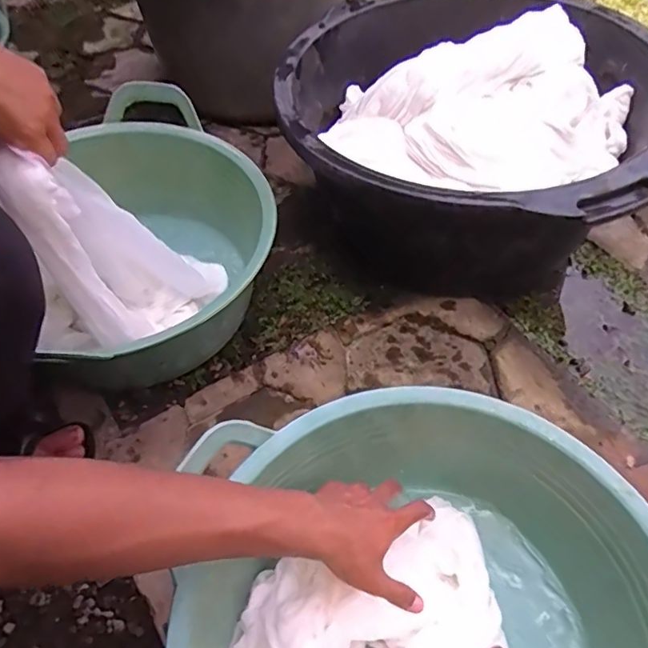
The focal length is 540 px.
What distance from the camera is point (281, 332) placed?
754mm

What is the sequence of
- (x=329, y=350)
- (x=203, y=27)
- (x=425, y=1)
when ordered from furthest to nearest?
(x=203, y=27)
(x=425, y=1)
(x=329, y=350)

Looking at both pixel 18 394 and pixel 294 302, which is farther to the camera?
pixel 294 302

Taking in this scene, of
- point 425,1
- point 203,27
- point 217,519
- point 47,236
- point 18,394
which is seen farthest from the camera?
point 203,27

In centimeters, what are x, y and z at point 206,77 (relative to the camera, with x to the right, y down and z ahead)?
(-22.6, -47.1, 106.6)

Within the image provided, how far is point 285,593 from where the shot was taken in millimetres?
453

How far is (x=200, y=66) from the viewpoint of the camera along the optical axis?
3.455 ft

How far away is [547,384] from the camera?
0.70 metres

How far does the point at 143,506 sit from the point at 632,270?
2.535ft

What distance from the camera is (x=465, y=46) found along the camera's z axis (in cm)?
75.5

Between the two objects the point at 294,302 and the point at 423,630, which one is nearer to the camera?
the point at 423,630

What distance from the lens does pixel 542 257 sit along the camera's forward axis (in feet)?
2.47

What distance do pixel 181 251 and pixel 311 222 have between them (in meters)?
0.21

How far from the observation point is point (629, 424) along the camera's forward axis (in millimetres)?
657

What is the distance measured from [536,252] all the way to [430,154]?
0.638 feet

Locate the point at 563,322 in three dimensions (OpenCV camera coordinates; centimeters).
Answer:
(33.9, 0.0, 76.6)

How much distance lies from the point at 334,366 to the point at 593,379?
338 mm

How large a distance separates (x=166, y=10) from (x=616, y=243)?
0.84 meters

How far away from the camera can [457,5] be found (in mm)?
888

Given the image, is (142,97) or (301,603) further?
(142,97)

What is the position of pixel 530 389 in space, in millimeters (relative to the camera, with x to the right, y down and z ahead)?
(266, 85, 693)

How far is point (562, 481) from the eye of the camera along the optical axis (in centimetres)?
50.9

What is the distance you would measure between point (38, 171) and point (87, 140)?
35.9 centimetres
